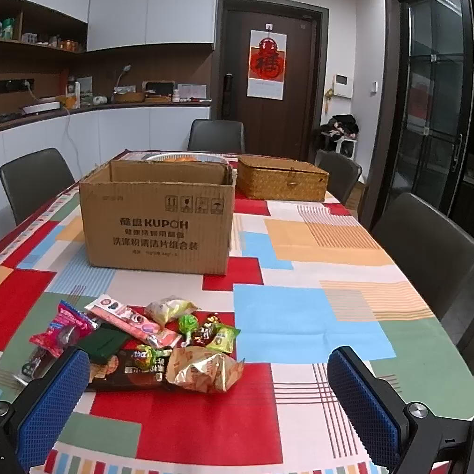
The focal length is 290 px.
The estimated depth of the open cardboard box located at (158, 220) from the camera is 409 mm.
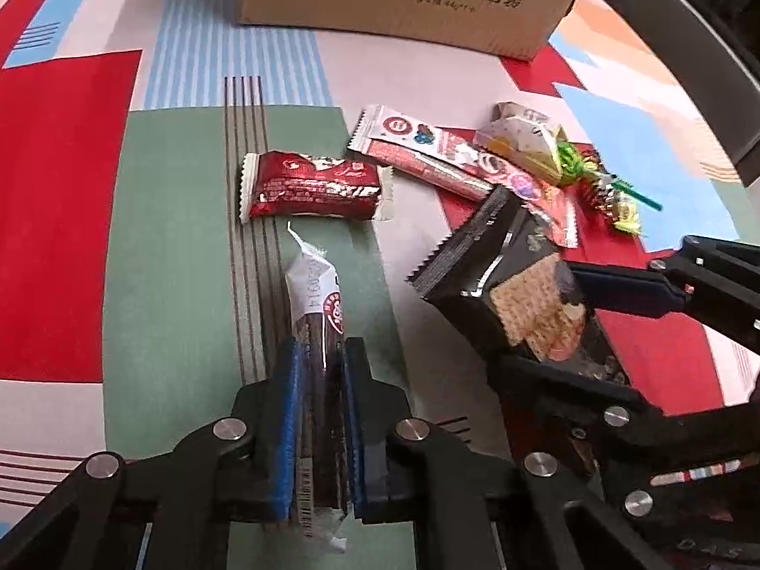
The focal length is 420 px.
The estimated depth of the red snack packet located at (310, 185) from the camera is 160 mm.
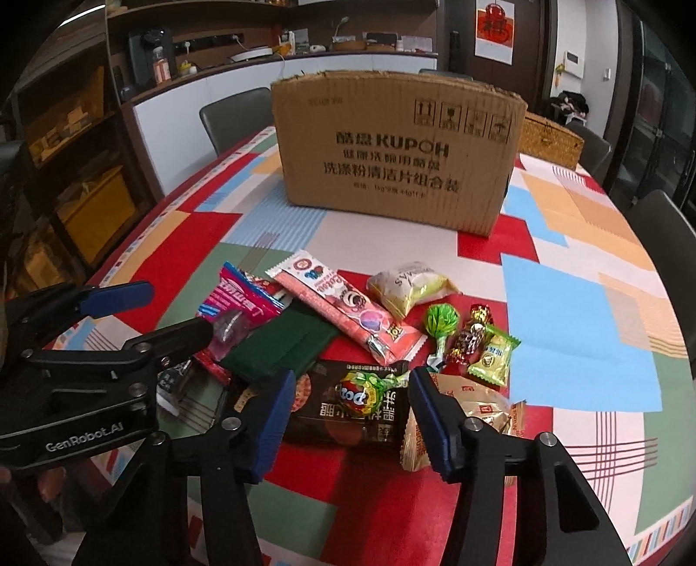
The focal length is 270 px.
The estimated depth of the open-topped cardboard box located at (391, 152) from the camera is 212 mm.
